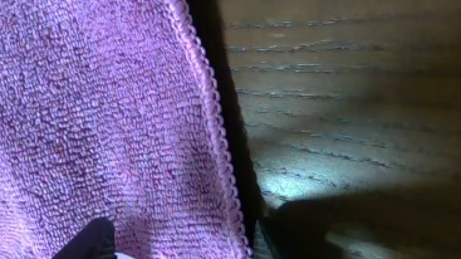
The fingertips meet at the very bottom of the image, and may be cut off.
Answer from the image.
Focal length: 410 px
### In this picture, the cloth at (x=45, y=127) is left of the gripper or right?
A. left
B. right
A

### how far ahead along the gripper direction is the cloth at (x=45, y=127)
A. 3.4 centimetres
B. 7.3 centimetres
A

